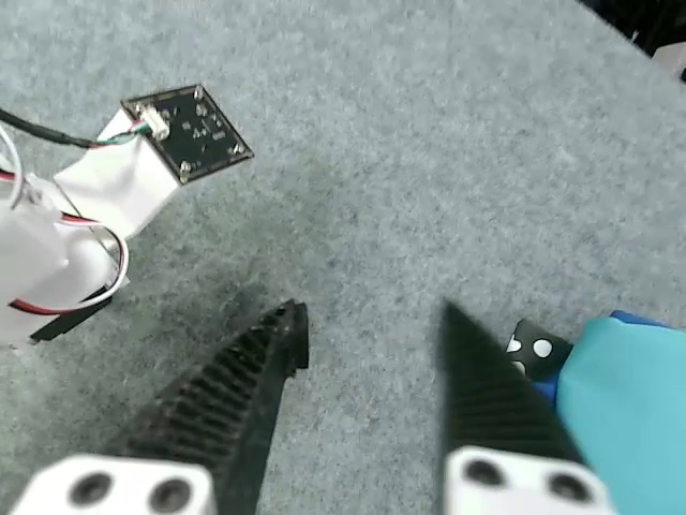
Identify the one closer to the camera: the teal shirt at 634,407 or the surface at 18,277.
the surface at 18,277
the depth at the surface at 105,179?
approximately 7.3 inches
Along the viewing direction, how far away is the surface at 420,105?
approximately 12.6 inches
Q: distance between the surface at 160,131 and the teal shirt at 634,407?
approximately 9.6 inches
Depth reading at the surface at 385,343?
approximately 11.4 inches
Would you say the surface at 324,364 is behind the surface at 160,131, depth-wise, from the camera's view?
yes
